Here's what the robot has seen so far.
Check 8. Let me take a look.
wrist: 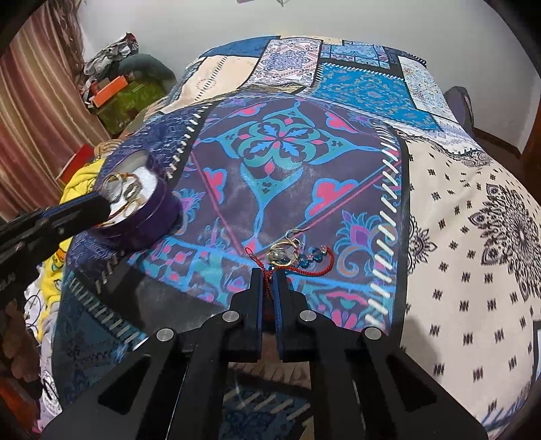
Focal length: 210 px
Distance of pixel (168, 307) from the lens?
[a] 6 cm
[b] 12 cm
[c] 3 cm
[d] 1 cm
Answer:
b
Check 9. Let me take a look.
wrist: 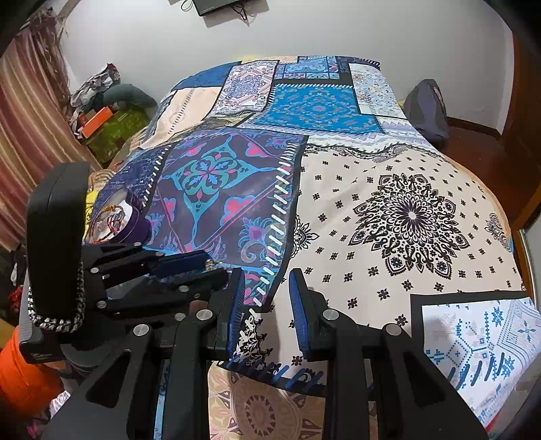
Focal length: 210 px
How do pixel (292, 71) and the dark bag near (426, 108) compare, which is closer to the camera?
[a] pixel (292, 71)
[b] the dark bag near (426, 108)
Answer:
a
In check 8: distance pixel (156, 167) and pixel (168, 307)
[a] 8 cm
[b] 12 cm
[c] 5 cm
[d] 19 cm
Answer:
b
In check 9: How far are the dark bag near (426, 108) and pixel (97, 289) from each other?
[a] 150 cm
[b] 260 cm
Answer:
a
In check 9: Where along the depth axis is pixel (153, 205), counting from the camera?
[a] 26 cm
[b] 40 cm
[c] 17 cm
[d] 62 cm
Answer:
a
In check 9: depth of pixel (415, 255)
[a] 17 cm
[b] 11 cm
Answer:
b
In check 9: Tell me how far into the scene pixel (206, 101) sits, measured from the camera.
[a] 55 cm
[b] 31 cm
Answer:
a
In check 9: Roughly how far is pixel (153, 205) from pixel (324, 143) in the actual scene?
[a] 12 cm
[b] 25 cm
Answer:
b
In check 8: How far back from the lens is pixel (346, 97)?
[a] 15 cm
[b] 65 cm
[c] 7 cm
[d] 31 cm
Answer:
d
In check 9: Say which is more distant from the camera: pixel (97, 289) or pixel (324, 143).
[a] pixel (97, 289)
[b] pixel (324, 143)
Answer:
b
